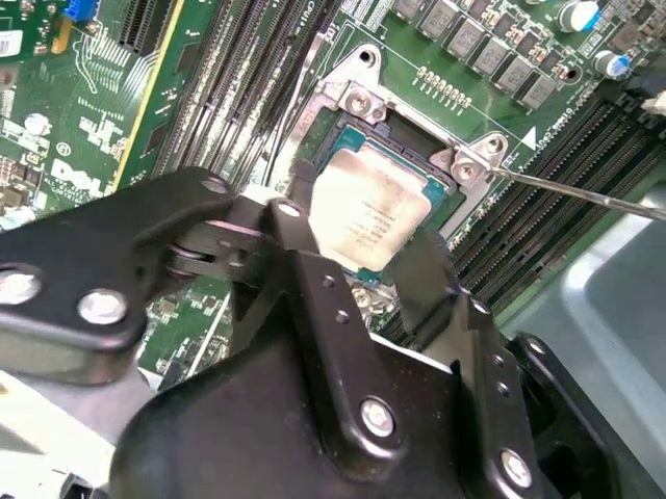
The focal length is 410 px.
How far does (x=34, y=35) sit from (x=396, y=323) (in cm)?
16.8

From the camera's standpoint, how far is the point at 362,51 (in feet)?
0.45

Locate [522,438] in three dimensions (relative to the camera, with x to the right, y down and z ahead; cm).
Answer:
(3.4, 3.4, 7.3)

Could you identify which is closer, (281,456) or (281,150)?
(281,456)

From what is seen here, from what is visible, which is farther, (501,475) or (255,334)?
(255,334)

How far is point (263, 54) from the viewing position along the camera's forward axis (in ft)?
0.45

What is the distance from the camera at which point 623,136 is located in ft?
0.48

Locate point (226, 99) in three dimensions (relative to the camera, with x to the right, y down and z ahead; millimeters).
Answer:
(-36, -52, 143)

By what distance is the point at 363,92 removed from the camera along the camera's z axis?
139 mm

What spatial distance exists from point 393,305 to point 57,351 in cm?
14.8

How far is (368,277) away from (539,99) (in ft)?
0.30

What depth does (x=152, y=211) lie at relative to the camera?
84mm

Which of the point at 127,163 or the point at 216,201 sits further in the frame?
the point at 127,163

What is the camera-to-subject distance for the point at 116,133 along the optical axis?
0.506ft

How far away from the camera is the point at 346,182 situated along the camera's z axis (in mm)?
152

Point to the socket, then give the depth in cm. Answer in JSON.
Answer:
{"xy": [412, 134], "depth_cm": 14.9}

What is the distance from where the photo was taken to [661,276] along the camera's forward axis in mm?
143

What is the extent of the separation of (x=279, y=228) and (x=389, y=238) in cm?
7.2
